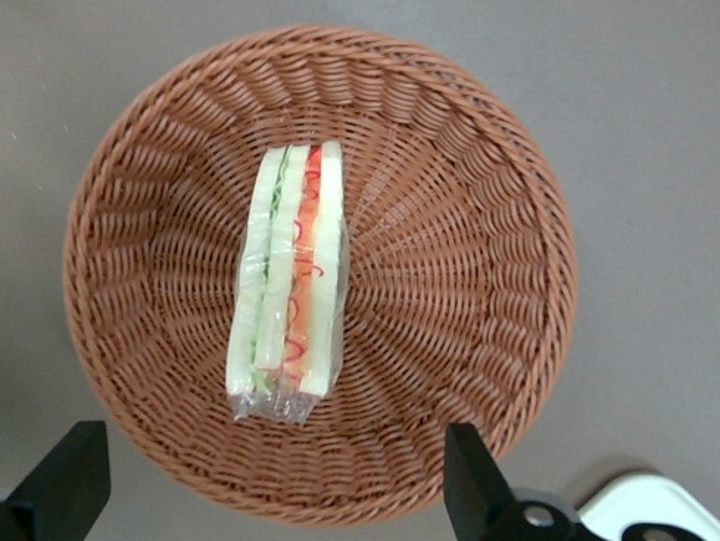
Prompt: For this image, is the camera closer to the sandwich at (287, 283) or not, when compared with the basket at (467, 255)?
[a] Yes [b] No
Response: a

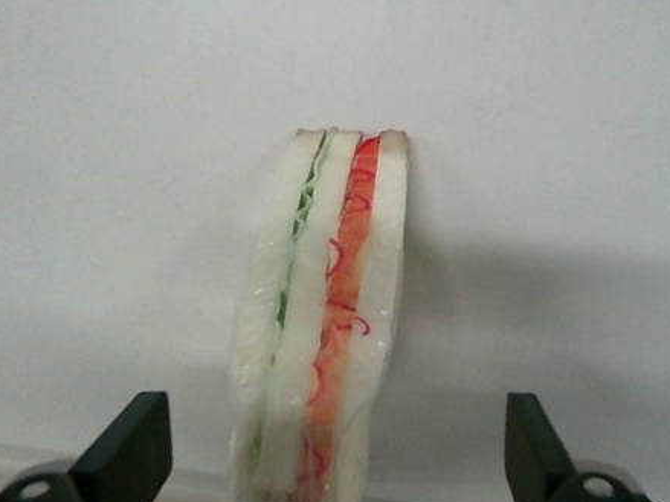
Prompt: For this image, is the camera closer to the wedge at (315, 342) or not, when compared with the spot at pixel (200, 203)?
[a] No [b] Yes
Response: b

